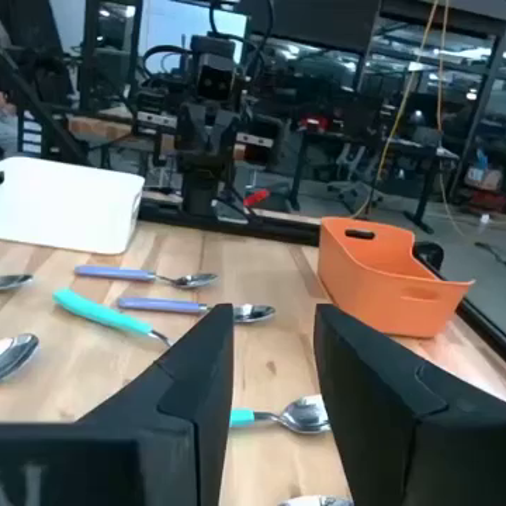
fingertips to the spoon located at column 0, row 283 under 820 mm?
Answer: yep
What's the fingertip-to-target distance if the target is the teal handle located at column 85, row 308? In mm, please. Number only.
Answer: 336
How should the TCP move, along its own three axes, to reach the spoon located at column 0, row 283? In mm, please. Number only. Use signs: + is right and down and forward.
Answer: [-239, 128, 300]
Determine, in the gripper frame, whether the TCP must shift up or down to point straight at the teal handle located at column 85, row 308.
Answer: down
